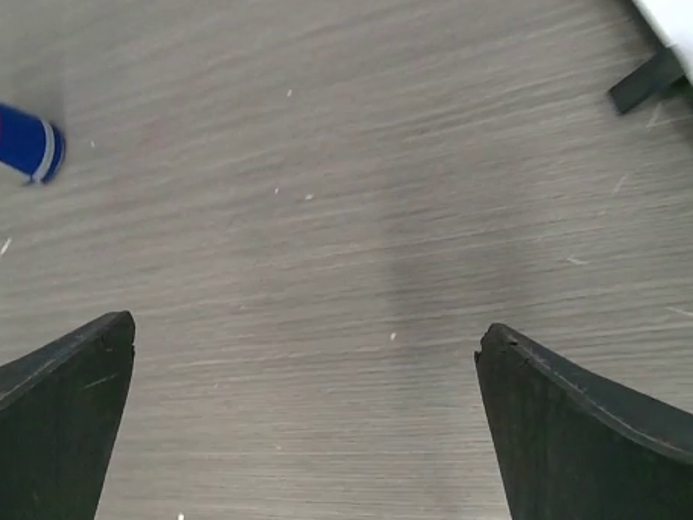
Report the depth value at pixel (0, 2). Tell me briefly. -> Estimated at 0.453 m.
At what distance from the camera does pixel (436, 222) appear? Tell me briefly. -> Around 0.306 m.
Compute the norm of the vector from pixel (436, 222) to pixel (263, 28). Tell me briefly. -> About 0.163 m apart.
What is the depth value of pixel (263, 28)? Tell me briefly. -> It's 0.357 m away.
